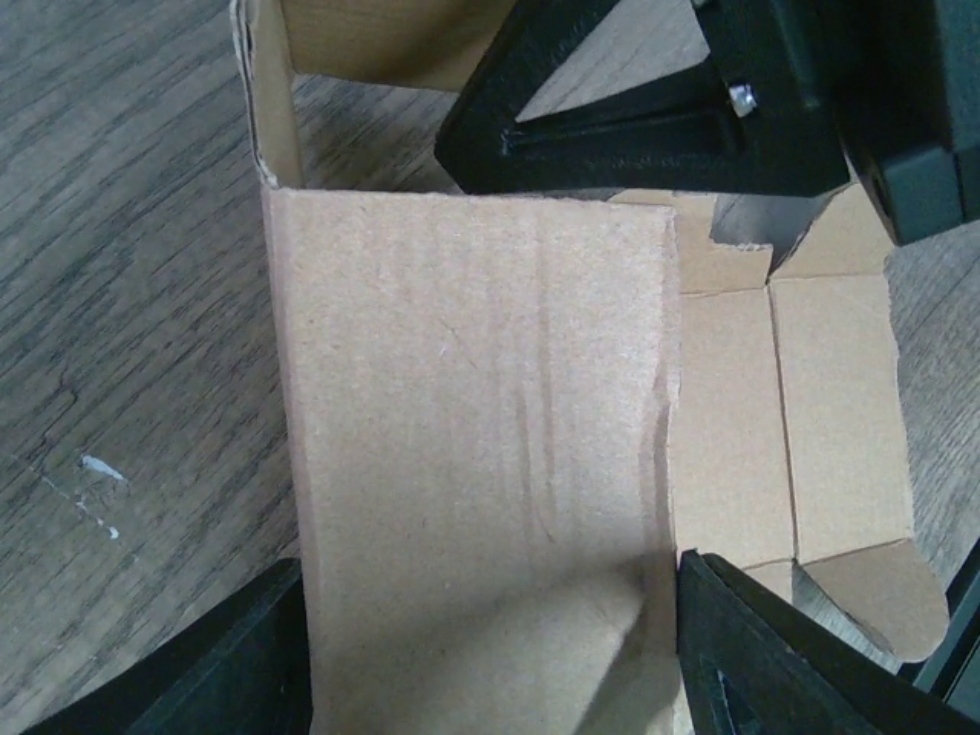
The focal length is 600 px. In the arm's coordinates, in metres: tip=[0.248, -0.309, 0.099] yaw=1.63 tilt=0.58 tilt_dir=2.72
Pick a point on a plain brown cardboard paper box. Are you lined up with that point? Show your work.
Plain brown cardboard paper box: pixel (478, 348)
Going straight down, the gripper lands at: (500, 591)
Offset right in the image ~ -0.008 m
Offset up in the image ~ 0.037 m
Image right, in the arm's axes = (cos(yaw), sin(yaw)) = (cos(1.63), sin(1.63)) = (-0.059, 0.998)
Image up, in the arm's axes = (-sin(yaw), cos(yaw)) = (-0.998, -0.059)
Move = offset right * image right + offset up * image up = -0.008 * (-0.059, 0.998) + 0.037 * (-0.998, -0.059) = (-0.036, -0.010) m
New position = tip + move = (0.248, -0.309) + (-0.036, -0.010) = (0.212, -0.319) m
Distance to move = sqrt((-0.036)**2 + (-0.010)**2) = 0.037 m
Lined up (within 0.02 m)? 0.037 >= 0.02, so no
